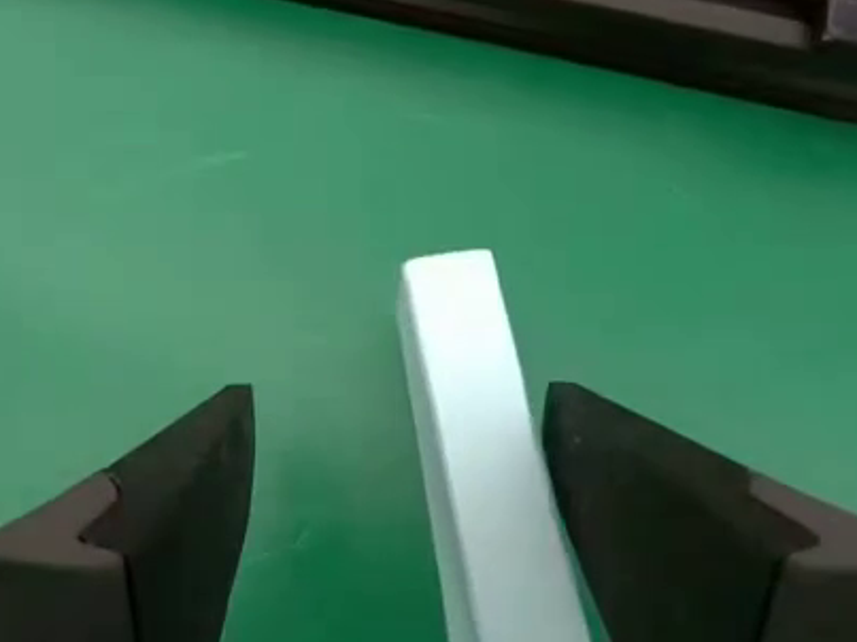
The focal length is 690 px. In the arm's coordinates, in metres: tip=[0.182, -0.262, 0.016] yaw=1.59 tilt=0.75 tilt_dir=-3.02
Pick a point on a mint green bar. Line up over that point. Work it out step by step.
Mint green bar: pixel (479, 453)
Going straight down, the gripper lands at: (397, 433)
Offset right in the picture ≈ 0.013 m
Offset up in the picture ≈ -0.007 m
Picture right, in the arm's axes = (cos(yaw), sin(yaw)) = (cos(1.59), sin(1.59)) = (-0.019, 1.000)
Picture up, in the arm's axes = (-sin(yaw), cos(yaw)) = (-1.000, -0.019)
Move = offset right × picture right + offset up × picture up = 0.013 × (-0.019, 1.000) + (-0.007) × (-1.000, -0.019) = (0.007, 0.013) m
Target = tip + move = (0.182, -0.262) + (0.007, 0.013) = (0.189, -0.249) m
Length of the move = √(0.007² + 0.013²) = 0.015 m
Lined up before moving (within 0.02 m)? 0.015 < 0.02, so yes
